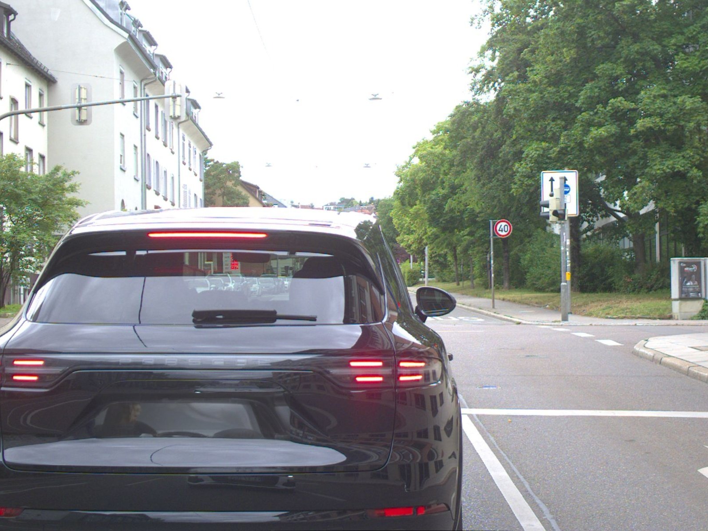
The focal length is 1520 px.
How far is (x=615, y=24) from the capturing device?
4640cm

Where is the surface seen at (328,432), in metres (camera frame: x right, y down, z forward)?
(-0.09, 0.59, 5.38)

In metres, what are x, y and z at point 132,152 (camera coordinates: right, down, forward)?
(-10.17, -5.12, 69.61)

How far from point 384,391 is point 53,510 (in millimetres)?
1228

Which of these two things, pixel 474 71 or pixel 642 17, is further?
pixel 474 71

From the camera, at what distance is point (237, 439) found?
535 centimetres

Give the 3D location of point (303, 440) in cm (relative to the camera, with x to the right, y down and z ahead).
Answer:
(-18, 61, 533)

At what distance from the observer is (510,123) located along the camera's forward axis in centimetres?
5348

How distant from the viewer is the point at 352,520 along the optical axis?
526 centimetres

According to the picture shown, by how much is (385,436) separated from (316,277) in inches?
24.7

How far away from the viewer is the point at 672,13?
145ft

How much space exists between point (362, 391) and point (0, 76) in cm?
5385

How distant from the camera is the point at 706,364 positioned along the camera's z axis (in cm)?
1865

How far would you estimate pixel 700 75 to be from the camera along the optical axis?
1646 inches

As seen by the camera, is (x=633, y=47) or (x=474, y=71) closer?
(x=633, y=47)

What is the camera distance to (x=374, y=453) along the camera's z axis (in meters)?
5.29

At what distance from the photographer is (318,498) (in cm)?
530

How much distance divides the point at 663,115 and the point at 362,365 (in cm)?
4295

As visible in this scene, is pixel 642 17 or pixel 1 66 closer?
pixel 642 17

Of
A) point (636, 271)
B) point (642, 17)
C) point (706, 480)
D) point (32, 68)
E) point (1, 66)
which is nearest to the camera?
point (706, 480)

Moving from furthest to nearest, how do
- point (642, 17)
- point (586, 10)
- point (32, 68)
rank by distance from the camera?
point (32, 68) → point (586, 10) → point (642, 17)

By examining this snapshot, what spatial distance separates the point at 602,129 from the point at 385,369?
37128mm

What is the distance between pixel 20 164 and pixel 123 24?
18260 millimetres
